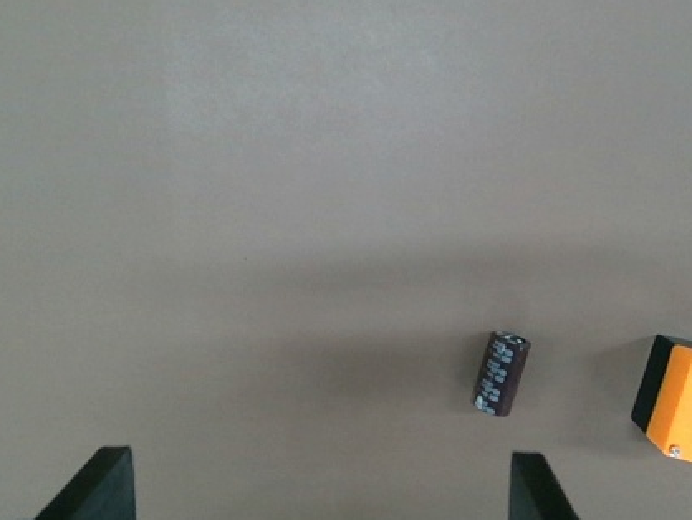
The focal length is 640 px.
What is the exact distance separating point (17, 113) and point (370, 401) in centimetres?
36.1

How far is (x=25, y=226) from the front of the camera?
518 mm

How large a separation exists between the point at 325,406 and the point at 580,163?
11.15 inches

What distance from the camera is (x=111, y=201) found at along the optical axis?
51.2 centimetres

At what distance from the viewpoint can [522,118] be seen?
1.596 ft

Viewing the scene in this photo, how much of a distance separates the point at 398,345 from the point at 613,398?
0.602 feet

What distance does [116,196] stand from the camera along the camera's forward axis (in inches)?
20.12

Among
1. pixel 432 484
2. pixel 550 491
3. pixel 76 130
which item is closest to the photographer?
pixel 550 491

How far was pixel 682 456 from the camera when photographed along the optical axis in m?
0.462

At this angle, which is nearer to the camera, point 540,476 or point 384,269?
point 540,476

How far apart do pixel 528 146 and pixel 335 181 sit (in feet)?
0.503

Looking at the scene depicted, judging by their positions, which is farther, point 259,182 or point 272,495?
point 272,495

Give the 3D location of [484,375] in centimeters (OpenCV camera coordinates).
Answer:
(11.0, 9.1, 51.1)

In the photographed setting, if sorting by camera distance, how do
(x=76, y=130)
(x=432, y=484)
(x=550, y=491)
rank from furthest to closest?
(x=432, y=484), (x=76, y=130), (x=550, y=491)

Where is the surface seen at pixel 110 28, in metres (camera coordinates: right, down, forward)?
(-0.180, -0.177, 0.488)

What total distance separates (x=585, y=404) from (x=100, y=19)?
492 millimetres

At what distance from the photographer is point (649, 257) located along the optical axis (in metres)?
0.501

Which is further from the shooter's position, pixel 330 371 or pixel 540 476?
pixel 330 371

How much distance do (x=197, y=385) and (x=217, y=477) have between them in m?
0.083

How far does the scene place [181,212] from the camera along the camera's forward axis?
511 millimetres

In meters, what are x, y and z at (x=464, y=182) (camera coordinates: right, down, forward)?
(0.093, -0.060, 0.497)

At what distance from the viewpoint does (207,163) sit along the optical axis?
0.503 metres

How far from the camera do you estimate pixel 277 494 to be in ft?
1.802
